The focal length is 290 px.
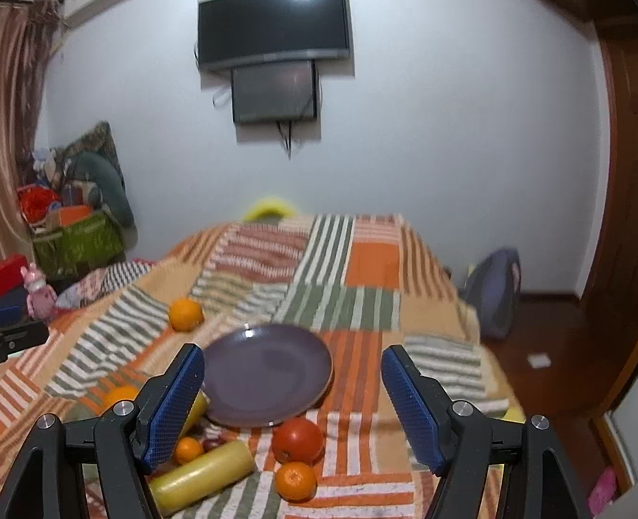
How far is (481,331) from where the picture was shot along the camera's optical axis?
4.203 ft

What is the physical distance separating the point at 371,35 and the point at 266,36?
49.8cm

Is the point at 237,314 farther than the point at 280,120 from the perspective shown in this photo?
No

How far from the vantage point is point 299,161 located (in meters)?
1.370

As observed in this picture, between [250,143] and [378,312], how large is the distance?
1.147 meters

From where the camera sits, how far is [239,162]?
1384mm

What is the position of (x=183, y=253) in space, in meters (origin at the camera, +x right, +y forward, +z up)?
(-0.317, 0.634, 0.017)

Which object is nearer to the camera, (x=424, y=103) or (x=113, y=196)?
(x=424, y=103)

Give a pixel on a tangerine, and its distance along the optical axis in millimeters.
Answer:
(296, 481), 197 millimeters

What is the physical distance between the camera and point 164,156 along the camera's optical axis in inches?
54.01

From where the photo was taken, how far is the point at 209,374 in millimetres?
355

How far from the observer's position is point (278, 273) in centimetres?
62.3

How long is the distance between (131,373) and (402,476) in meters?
0.386

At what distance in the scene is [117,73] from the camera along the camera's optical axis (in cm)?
115.6

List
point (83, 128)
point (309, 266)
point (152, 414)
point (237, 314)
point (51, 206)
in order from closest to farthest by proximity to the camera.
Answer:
point (152, 414) < point (237, 314) < point (309, 266) < point (51, 206) < point (83, 128)

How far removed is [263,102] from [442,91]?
0.869m

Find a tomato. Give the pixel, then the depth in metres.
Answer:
(297,440), 0.232 metres

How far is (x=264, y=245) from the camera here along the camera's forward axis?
0.675 m

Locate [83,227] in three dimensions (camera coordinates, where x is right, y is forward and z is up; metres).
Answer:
(-1.260, 1.196, 0.200)

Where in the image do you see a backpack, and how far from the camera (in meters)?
(496, 290), 1.250 meters
